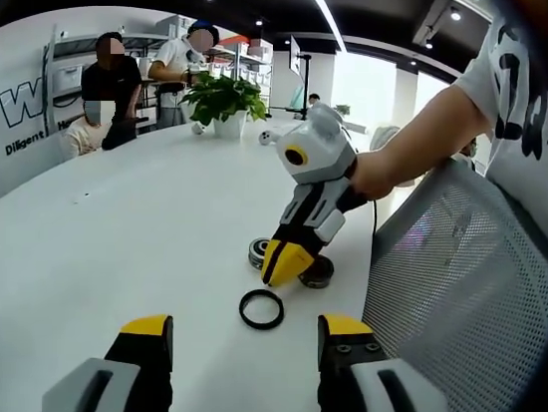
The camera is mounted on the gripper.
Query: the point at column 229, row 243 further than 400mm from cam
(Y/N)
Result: N
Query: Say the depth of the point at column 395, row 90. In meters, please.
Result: Around 3.980m.
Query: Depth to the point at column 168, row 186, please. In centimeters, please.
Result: Estimated at 43.3cm.
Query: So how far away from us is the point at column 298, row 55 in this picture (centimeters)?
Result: Around 179.6cm.
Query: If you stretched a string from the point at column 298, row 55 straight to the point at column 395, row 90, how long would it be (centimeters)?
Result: 370.9cm or so.
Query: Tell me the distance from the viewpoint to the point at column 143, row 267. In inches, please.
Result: Estimated at 8.8in.
